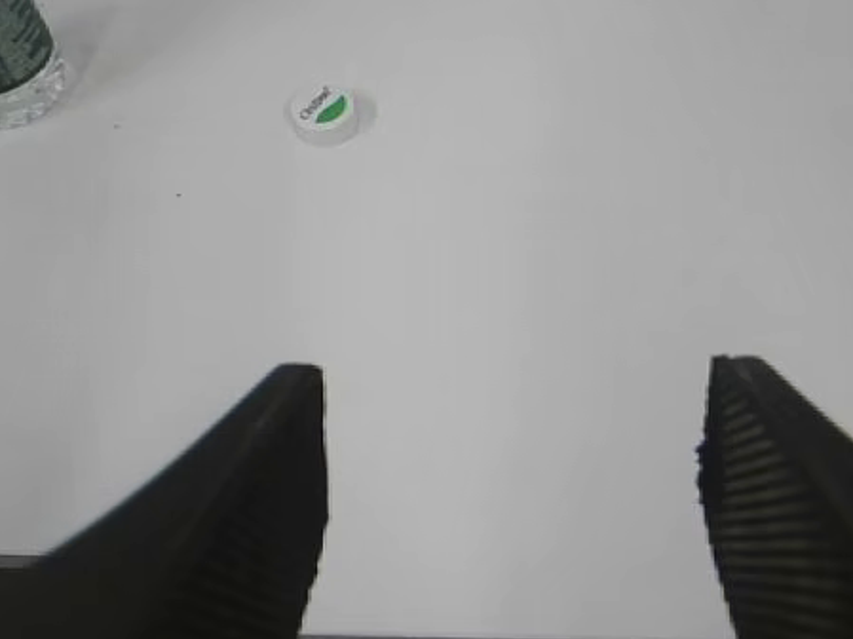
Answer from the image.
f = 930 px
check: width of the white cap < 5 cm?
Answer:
Yes
